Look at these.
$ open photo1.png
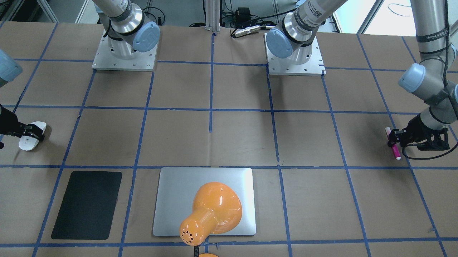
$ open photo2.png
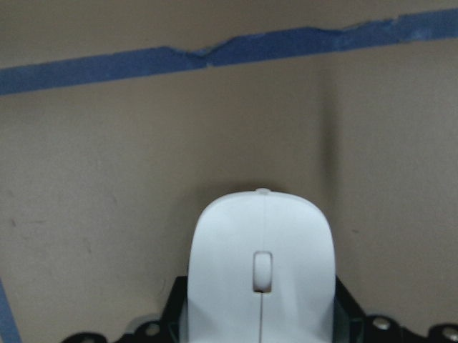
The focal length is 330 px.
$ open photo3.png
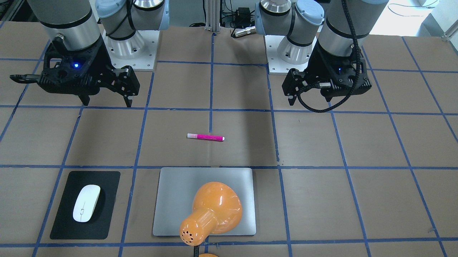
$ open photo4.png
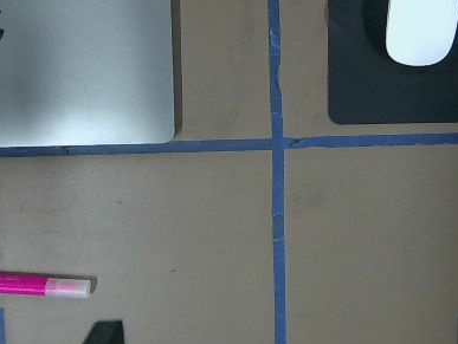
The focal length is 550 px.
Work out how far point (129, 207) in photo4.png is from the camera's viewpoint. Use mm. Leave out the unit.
485

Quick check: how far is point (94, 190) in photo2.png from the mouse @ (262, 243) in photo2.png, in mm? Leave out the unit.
76

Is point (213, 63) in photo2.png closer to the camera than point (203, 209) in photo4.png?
yes

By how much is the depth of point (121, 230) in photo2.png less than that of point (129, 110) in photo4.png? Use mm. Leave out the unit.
313

